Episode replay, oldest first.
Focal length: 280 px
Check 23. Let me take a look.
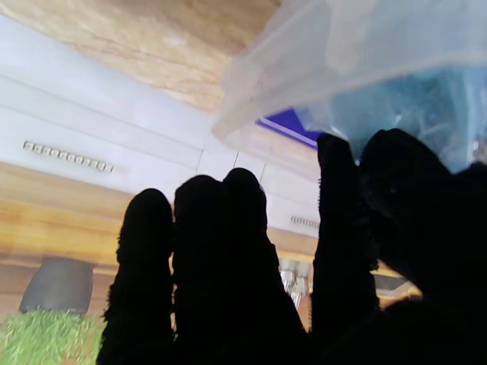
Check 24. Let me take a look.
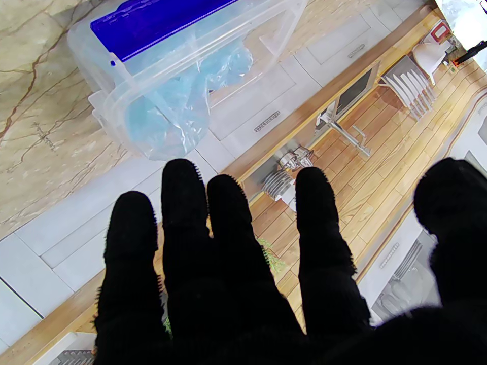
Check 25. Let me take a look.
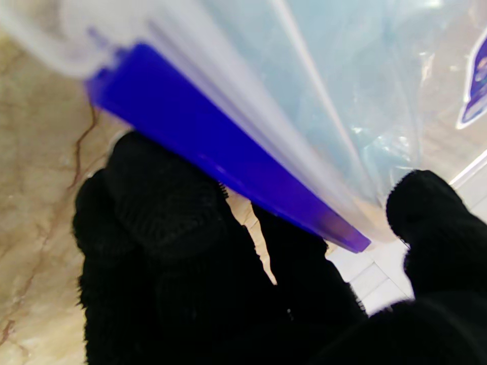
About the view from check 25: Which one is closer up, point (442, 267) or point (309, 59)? point (442, 267)
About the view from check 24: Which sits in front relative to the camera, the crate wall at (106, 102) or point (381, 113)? the crate wall at (106, 102)
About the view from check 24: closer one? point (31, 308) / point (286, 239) point (31, 308)
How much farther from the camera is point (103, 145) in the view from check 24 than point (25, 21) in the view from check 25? 30.8 centimeters
